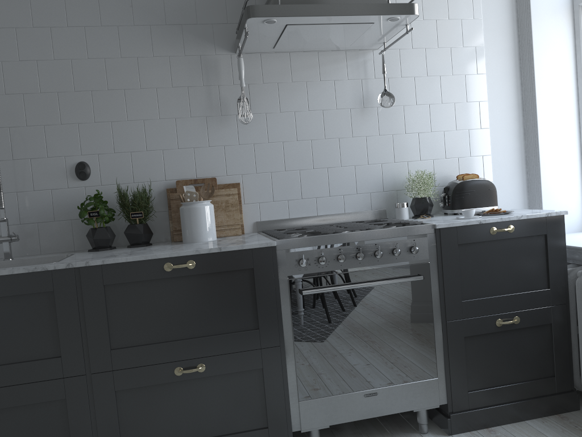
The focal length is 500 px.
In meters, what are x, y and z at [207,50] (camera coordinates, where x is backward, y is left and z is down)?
(-2.77, 0.46, -0.92)

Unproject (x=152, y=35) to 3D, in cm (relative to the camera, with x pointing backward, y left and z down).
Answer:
(-271, 75, -98)

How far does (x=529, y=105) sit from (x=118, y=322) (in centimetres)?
268

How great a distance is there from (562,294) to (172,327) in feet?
6.35

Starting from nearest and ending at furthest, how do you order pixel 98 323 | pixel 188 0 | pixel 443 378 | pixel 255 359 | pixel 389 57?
pixel 98 323
pixel 255 359
pixel 443 378
pixel 188 0
pixel 389 57

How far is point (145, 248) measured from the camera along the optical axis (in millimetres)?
2469

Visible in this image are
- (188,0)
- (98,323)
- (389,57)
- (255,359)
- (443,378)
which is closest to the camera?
(98,323)

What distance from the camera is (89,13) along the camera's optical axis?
2644 millimetres

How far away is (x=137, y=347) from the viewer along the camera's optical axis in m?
2.15

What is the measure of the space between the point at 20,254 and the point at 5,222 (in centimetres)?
22

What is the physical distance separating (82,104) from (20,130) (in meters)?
0.33

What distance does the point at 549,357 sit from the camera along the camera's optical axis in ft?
8.44

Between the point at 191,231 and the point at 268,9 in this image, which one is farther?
the point at 191,231

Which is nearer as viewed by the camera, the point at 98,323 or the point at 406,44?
the point at 98,323

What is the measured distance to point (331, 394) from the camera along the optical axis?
7.68ft

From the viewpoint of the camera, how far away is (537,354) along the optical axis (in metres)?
2.56

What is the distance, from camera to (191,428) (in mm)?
2221

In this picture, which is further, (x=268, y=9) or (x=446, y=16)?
(x=446, y=16)

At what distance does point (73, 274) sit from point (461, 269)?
177cm

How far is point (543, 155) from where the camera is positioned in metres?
3.11

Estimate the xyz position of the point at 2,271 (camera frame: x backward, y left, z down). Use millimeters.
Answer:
(-2035, 1164, 212)

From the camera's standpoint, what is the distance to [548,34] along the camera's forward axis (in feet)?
10.1

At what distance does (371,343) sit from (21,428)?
61.0 inches
